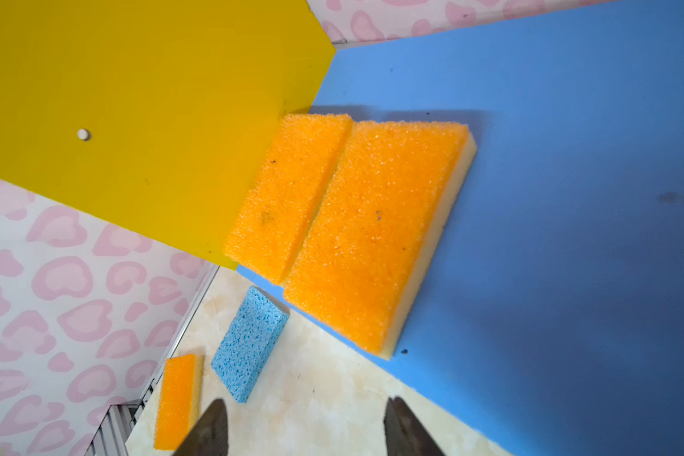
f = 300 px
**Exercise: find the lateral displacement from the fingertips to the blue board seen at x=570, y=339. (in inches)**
4.1in to the right

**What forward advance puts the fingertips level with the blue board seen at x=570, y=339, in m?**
approximately 0.026m

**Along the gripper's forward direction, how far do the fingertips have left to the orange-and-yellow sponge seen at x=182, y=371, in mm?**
approximately 258mm

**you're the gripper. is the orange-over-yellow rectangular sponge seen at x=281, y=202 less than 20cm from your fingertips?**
yes

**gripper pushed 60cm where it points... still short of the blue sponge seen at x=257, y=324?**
no

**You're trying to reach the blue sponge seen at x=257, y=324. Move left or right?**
left

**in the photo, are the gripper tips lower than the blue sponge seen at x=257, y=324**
yes

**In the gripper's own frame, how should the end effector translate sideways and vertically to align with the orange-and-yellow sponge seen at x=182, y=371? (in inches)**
6.9in to the left / 10.7in down

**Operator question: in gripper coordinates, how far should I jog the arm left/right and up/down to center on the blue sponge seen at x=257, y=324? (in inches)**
2.3in to the left / 7.1in down

